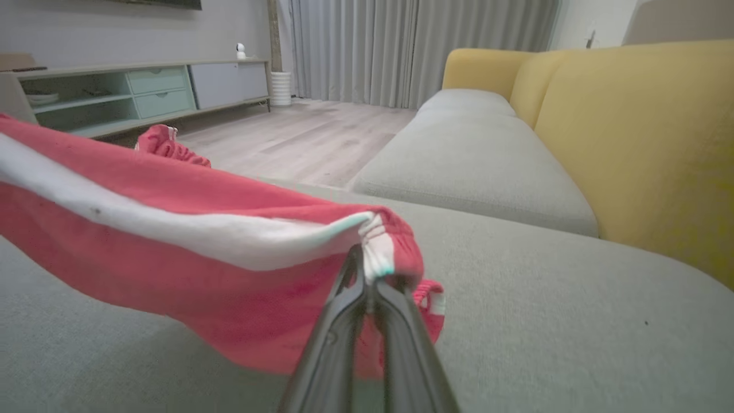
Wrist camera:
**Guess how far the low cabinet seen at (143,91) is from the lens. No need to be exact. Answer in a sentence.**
I'd say 180 centimetres.

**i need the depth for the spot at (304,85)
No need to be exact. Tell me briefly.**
Depth: 393 centimetres.

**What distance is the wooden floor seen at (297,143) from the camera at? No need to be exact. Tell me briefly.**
Depth: 209 centimetres.

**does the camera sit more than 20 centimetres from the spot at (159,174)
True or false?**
False

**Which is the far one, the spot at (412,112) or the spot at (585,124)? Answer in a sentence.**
I think the spot at (412,112).

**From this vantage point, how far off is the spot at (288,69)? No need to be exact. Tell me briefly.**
Maybe 372 centimetres.

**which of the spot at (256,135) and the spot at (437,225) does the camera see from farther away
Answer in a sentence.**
The spot at (256,135) is the more distant one.

